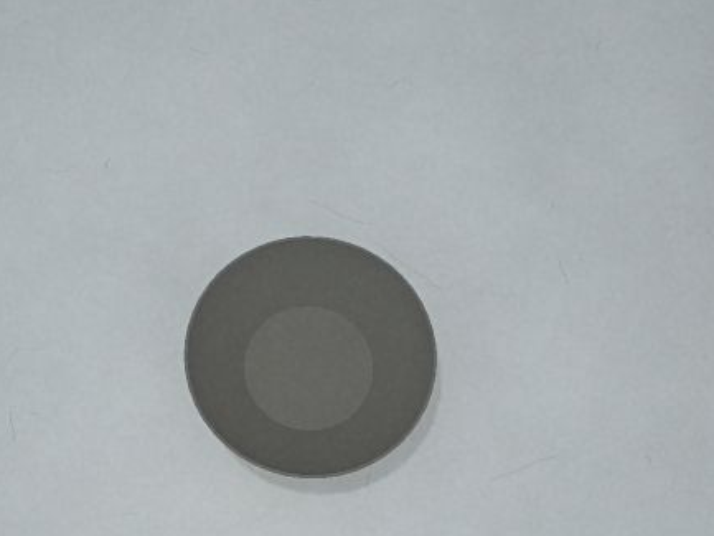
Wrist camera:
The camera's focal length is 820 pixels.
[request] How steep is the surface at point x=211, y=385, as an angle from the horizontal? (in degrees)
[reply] 45
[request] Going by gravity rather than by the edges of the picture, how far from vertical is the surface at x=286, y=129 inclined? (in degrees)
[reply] 90
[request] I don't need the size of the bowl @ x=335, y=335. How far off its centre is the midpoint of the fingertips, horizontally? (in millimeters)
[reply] 80
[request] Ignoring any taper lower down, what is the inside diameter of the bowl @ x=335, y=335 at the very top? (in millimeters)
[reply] 79
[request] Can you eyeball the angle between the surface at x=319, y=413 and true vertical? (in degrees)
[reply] 90
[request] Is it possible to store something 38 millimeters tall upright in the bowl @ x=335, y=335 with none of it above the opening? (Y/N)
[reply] N.
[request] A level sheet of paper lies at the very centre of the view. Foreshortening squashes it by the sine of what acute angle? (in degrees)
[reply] 66
